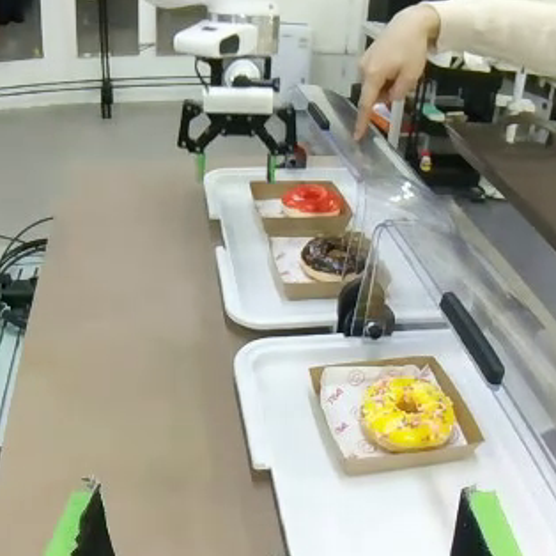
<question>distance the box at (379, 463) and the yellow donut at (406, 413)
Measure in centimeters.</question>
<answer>6.0 cm.</answer>
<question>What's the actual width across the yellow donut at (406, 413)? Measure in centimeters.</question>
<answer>9.1 cm.</answer>
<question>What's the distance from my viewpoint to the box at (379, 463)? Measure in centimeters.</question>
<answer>57.5 cm.</answer>
